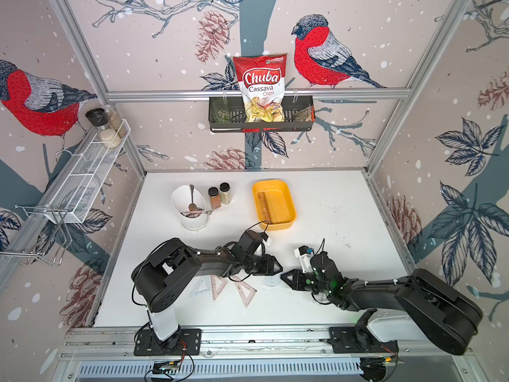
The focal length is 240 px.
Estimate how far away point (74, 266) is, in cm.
82.5
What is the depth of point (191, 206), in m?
1.030
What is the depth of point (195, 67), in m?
0.890
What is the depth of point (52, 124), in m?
0.724
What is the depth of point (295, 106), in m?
0.944
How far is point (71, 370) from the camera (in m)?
0.708
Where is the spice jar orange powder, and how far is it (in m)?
(216, 199), 1.040 m
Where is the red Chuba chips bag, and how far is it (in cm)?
(261, 79), 81.8 cm
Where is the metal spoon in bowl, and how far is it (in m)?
(192, 207), 1.030 m
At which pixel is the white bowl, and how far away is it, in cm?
(180, 196), 91.6 cm
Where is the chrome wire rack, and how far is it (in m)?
(33, 233), 0.597 m
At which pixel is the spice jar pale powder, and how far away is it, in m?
(225, 193), 1.038 m
